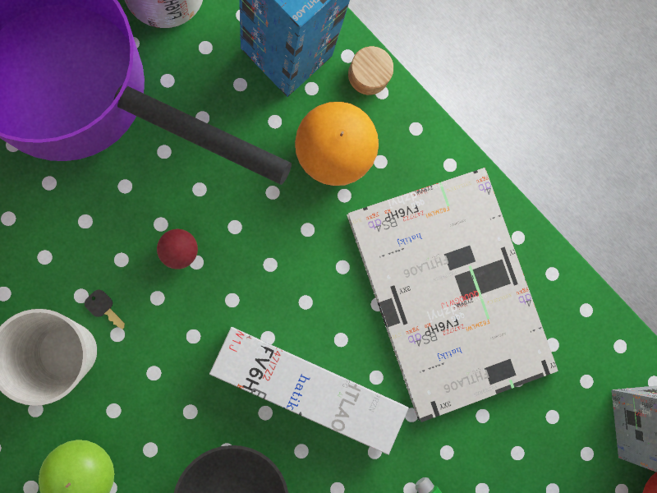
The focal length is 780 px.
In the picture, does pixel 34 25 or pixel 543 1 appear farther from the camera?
pixel 543 1

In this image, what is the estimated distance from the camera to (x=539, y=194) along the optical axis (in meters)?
1.77

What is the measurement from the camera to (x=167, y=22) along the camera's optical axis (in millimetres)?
795

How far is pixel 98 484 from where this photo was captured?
0.71m

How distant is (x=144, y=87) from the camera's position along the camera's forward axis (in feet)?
2.65

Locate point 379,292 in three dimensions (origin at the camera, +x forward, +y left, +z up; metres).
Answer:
(0.799, -0.052, -0.047)

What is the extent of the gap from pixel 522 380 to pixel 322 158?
307mm

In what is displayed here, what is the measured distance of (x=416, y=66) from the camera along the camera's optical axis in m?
1.77

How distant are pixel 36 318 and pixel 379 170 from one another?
0.37 m

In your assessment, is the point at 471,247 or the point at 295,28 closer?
the point at 295,28

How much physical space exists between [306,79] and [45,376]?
0.40m

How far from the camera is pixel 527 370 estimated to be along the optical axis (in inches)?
31.76

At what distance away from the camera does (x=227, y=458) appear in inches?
30.30

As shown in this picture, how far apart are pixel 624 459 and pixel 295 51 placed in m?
0.53

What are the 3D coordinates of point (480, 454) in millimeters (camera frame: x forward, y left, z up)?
(808, -157, -215)

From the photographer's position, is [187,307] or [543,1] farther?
[543,1]

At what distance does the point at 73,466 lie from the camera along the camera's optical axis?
0.71 meters

